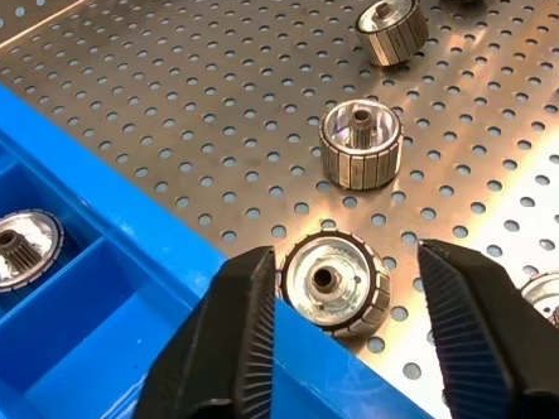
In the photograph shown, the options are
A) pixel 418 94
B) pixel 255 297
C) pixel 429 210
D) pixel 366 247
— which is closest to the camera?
pixel 255 297

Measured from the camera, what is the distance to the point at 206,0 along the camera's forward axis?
0.336 m

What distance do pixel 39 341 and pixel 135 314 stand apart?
35 mm

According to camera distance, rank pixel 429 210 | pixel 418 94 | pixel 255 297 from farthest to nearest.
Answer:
1. pixel 418 94
2. pixel 429 210
3. pixel 255 297

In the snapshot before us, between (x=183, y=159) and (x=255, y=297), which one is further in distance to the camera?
(x=183, y=159)

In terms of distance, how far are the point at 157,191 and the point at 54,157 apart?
8.2cm

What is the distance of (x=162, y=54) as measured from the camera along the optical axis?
309mm

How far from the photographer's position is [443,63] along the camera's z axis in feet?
0.925

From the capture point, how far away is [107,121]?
278 millimetres

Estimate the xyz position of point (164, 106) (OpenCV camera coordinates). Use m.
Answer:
(-0.064, -0.058, 0.281)

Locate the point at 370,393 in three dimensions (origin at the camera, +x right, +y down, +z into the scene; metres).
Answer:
(0.020, 0.040, 0.109)

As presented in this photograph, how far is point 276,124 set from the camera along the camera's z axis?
0.871ft

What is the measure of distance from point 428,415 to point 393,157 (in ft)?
0.459

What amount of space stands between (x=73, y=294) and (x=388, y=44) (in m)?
0.203

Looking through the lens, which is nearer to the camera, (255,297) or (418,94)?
(255,297)

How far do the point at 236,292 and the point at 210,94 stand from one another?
0.733ft

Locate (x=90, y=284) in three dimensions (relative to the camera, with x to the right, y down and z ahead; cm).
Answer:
(-6.5, 2.6, 17.5)

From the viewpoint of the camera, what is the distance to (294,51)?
298mm

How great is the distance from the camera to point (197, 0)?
1.119 ft

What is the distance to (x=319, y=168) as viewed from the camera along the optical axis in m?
0.245

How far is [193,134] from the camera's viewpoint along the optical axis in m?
0.266

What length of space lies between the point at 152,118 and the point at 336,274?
14.8cm
